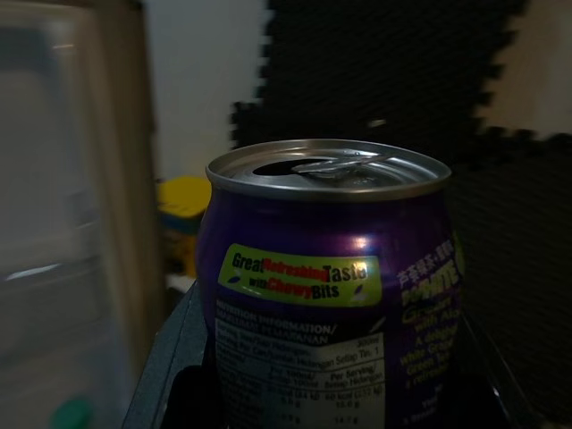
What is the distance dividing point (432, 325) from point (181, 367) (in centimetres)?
4.5

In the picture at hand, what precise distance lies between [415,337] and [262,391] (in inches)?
1.09

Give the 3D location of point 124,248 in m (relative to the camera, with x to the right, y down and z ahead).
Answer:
(-0.175, 0.035, 0.384)

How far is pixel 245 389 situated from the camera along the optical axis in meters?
0.06

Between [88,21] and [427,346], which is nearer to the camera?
[427,346]

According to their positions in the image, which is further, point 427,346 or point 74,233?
point 74,233

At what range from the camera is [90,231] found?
339 millimetres

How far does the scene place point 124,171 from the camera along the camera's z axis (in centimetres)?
35.4

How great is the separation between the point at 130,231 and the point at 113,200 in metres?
0.04

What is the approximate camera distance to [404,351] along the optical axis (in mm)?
59

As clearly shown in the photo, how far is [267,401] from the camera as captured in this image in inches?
2.42

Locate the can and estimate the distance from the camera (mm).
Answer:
[331,286], 55 mm

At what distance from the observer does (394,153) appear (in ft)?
0.28

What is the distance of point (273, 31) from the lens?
88.8 centimetres

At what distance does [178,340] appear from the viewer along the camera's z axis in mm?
69

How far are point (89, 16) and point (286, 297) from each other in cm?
32.2

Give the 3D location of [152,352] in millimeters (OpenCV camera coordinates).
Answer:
(-26, 26, 68)

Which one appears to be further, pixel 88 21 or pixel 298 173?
pixel 88 21
